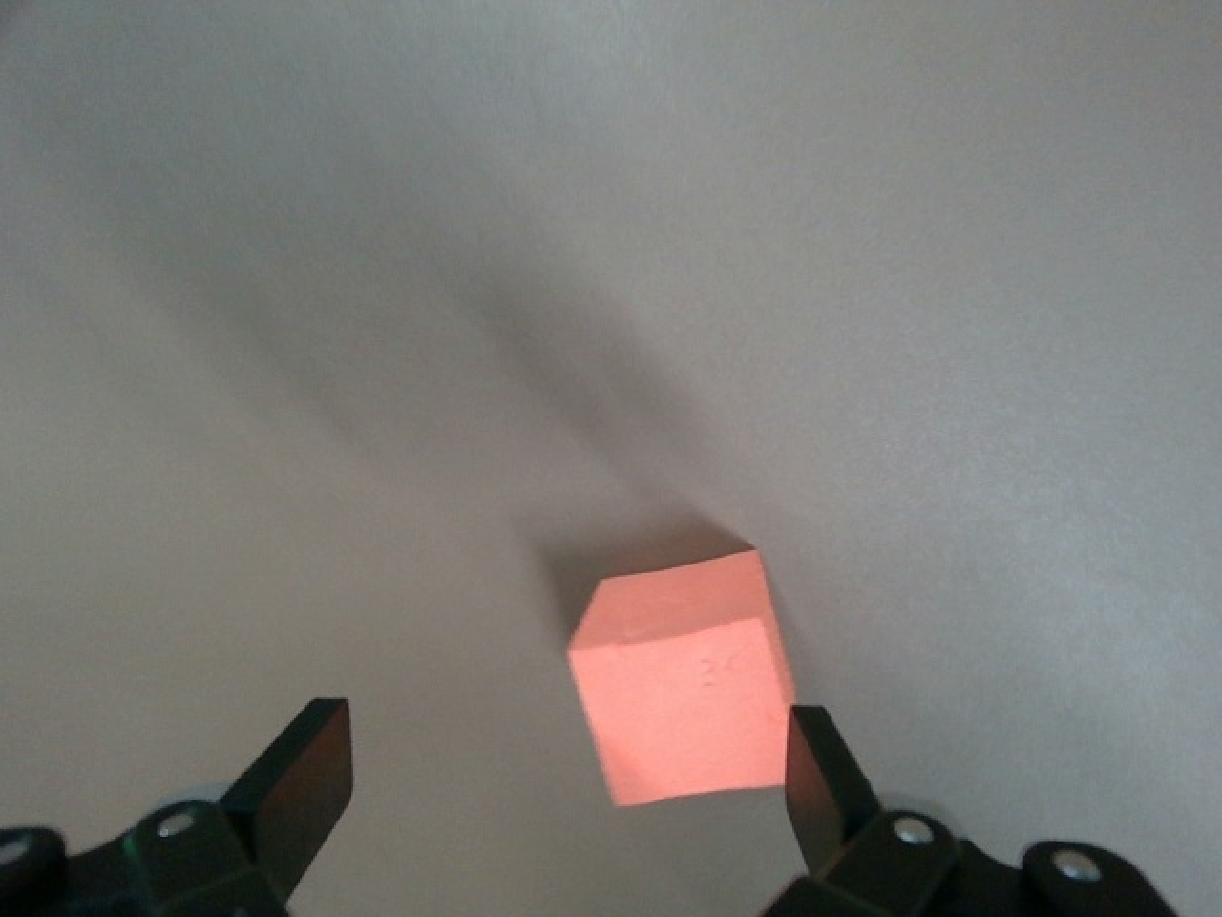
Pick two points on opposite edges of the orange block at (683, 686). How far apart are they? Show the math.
Real size ≈ 7.6 cm
Endpoints: (660, 571), (705, 794)
Size in pixels = sqrt((705 - 660)^2 + (794 - 571)^2) = 227 px
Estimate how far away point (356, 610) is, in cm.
30.2
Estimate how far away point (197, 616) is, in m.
0.32
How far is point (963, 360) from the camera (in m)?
0.24
